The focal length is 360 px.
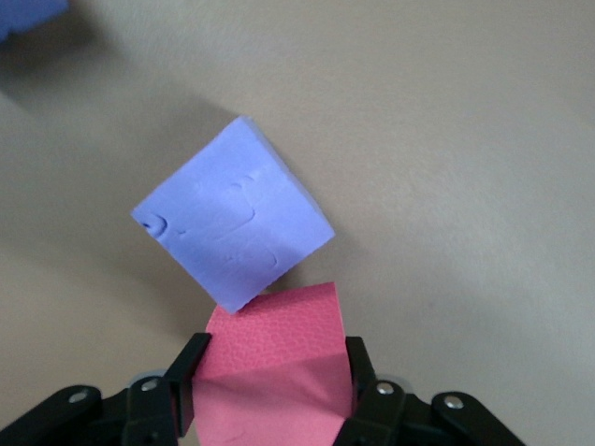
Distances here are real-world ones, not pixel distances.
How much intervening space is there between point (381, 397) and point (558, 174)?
0.18 metres

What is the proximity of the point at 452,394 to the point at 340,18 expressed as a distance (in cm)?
17.6

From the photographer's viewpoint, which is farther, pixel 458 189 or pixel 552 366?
pixel 552 366

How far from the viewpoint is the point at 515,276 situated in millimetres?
227

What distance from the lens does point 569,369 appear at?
0.809ft

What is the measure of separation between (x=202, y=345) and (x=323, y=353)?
5.1 centimetres

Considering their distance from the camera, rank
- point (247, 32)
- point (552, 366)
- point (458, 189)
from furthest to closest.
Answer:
point (552, 366), point (458, 189), point (247, 32)

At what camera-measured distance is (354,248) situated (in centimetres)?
21.6

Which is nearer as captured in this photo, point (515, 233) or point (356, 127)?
point (356, 127)

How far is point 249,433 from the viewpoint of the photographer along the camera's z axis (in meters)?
0.13

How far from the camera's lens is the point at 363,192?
208mm

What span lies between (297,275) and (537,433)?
0.22 m

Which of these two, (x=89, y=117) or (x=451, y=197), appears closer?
(x=89, y=117)

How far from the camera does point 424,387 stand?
0.24m

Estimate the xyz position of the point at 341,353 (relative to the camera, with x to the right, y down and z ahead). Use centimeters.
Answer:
(1.6, 4.6, 12.7)

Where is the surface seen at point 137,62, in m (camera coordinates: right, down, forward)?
(-0.082, -0.082, 0.184)

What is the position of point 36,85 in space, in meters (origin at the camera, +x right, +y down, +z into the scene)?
(-0.133, -0.070, 0.184)

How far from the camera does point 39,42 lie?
7.07 inches

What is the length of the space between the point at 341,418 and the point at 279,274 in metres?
0.06

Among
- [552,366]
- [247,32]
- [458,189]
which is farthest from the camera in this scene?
[552,366]

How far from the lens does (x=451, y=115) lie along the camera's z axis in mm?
200

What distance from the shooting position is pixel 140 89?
188 mm

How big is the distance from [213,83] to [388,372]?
207 millimetres
